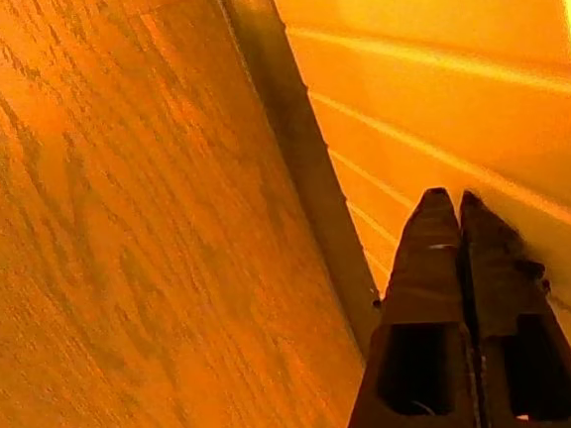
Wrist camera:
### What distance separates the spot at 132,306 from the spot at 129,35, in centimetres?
Around 20.6 cm.

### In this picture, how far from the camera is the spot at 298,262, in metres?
Looks like 0.558 m.

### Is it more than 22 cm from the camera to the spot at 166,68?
yes

